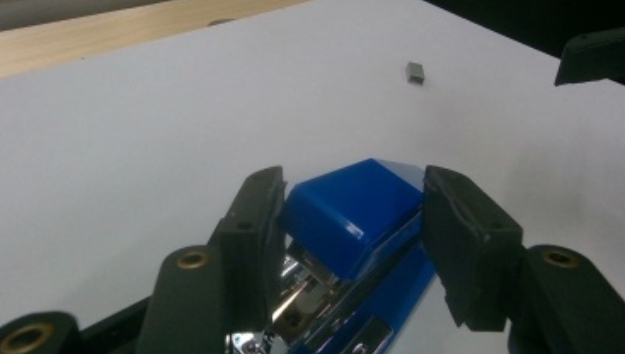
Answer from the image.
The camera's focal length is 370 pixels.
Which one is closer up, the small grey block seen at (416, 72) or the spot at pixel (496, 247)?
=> the spot at pixel (496, 247)
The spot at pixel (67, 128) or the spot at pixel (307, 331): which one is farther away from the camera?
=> the spot at pixel (67, 128)
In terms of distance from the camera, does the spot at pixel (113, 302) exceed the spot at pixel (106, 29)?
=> no
